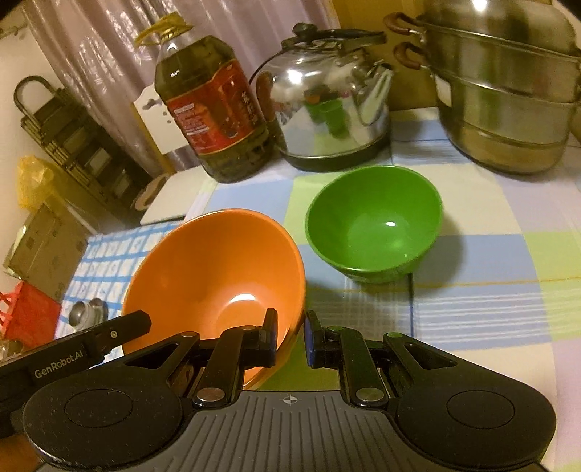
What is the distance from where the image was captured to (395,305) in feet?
0.94

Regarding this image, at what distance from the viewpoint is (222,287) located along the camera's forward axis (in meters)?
0.22

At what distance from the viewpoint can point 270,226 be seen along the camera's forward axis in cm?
17.7

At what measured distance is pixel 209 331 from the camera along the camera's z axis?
212 millimetres

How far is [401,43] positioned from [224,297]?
49.9 centimetres

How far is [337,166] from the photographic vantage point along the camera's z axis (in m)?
0.45

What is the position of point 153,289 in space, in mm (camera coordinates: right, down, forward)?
(-107, 32, 196)

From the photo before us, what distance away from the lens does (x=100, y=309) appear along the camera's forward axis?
877mm

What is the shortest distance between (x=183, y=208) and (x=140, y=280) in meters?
1.09

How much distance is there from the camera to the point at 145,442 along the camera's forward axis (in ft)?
0.12

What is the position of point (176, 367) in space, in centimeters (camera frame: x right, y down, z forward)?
(-3.1, 3.3, 6.6)

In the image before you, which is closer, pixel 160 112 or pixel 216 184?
pixel 216 184

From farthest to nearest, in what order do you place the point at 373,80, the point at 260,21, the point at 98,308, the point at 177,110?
the point at 260,21 > the point at 98,308 > the point at 177,110 > the point at 373,80

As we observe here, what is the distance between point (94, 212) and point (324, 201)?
1.96 m

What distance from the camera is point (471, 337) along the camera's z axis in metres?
0.23

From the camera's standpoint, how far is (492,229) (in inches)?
11.20

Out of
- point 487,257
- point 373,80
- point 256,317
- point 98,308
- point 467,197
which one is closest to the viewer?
point 256,317

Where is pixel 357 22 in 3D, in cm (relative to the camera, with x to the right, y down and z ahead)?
(13.2, -43.6, 37.3)

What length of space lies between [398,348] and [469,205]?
1.117 feet

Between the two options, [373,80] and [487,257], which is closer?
[487,257]

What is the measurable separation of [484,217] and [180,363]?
15.17 inches

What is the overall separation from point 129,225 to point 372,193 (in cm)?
197.9

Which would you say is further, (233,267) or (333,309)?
(333,309)
